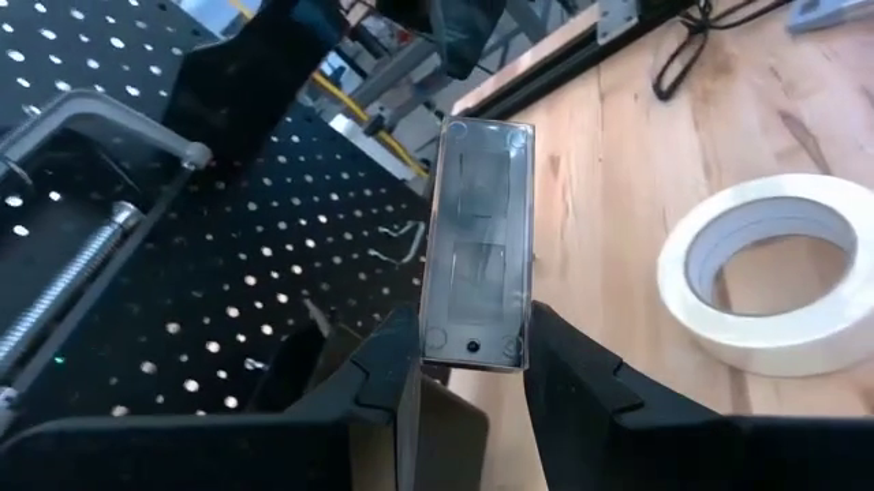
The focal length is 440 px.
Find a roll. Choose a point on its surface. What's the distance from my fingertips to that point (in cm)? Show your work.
Where the fingertips would meet: pixel (481, 327), depth ≈ 11.0 cm
Roll: pixel (811, 340), depth ≈ 20.7 cm
Ahead = object depth − fingertip depth = 20.7 − 11.0 = 9.7 cm
Right of the fingertips ≈ 16.5 cm
Down from the fingertips ≈ 2.4 cm
Total distance = √(ahead² + right² + down²) = √(9.7² + 16.5² + 2.4²) = 19.3 cm
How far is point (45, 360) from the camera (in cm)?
21.4
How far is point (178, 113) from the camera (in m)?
0.266
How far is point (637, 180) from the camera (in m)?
0.400
